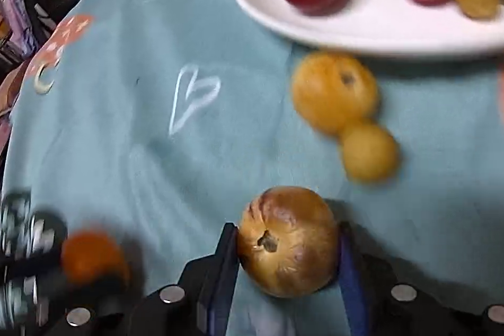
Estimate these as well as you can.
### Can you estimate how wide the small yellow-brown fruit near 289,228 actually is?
0.036m

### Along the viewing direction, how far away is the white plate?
0.170m

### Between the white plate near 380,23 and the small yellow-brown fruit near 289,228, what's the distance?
0.127m

